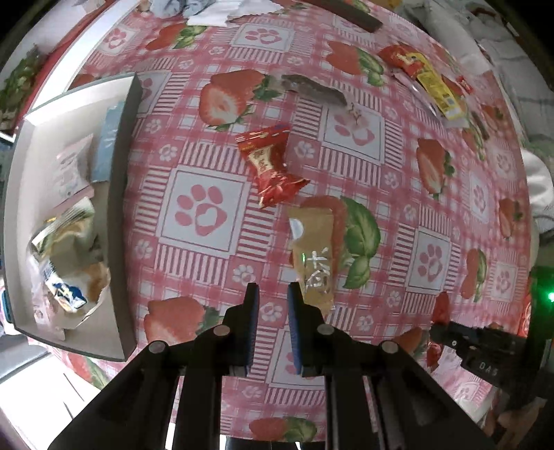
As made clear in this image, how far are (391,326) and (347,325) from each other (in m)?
0.064

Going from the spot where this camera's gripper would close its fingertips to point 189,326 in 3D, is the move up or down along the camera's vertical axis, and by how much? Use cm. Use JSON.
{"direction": "down", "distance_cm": 5.5}

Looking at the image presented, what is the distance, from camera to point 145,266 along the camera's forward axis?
0.184m

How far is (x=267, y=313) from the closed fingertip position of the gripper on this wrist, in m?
0.075

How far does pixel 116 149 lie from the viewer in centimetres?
15.6

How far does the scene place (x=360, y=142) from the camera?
0.206 m

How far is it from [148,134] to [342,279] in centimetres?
25.7

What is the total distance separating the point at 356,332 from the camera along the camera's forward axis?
203mm

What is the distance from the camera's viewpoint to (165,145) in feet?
0.612

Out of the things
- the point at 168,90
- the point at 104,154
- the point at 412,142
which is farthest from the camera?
the point at 412,142

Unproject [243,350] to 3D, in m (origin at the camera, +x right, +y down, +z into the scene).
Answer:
(-0.010, 0.041, 0.068)

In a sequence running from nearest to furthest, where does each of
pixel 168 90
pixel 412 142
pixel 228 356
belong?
pixel 228 356 → pixel 168 90 → pixel 412 142

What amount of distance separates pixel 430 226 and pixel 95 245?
369 mm

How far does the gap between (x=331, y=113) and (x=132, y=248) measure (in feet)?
0.842

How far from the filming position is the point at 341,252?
202mm

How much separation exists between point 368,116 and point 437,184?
132 mm

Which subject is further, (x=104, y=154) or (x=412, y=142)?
(x=412, y=142)

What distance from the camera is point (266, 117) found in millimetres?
197

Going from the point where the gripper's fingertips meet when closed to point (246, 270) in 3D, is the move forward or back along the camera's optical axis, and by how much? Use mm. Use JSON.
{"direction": "forward", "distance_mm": 63}

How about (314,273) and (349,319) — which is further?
(349,319)

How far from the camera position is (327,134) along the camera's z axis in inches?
7.98

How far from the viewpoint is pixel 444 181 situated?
0.220 m

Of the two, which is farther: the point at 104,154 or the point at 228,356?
the point at 104,154

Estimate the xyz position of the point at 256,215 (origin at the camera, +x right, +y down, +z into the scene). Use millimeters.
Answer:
(-15, -19, 195)

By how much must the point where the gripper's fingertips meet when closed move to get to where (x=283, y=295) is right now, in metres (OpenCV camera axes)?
(0.011, 0.021, 0.066)

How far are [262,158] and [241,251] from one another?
0.088m

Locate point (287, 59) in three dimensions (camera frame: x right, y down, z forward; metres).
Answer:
(0.020, -0.221, 0.199)
